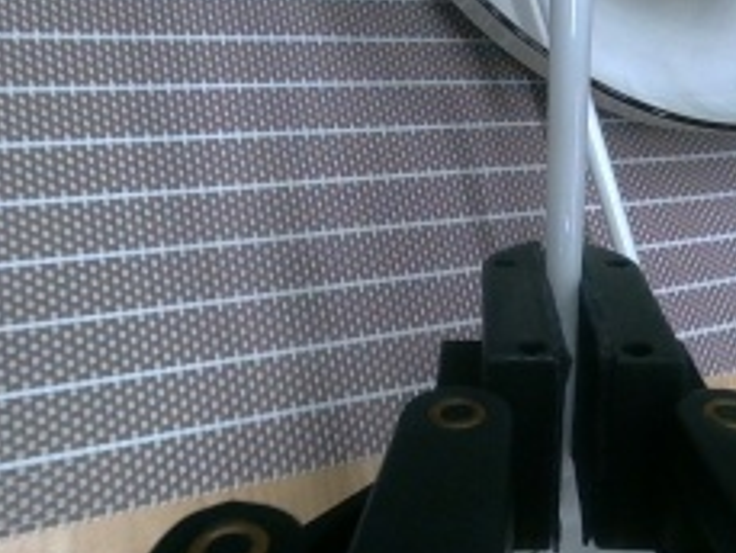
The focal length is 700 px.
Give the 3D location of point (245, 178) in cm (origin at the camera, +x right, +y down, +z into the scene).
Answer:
(-2.7, -2.2, 16.4)

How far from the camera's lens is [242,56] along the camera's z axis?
0.564ft

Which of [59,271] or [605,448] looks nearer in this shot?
[605,448]

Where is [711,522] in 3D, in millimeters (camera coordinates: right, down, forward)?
(30, 22, 57)

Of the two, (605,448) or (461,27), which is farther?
(461,27)

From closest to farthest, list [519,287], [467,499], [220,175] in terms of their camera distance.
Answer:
[467,499]
[519,287]
[220,175]

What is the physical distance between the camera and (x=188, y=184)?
0.16m

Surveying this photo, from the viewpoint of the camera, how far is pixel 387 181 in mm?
171

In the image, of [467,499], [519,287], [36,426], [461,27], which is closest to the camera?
[467,499]

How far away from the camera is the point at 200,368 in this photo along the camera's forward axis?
0.15m

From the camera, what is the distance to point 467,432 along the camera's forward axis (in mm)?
66

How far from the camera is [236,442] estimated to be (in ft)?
0.48

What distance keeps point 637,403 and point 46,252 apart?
12.3 centimetres

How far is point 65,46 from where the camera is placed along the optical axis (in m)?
0.16

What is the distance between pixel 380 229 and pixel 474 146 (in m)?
0.04

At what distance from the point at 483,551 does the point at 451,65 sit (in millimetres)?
153

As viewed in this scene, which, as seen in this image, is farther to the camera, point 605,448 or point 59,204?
point 59,204

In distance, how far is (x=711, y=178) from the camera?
0.19 metres

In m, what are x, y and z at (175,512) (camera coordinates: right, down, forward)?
(-0.036, 0.045, 0.142)

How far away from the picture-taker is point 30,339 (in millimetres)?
146

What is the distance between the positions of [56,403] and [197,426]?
1.01 inches

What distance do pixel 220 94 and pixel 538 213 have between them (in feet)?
0.27

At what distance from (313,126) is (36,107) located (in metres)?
0.06
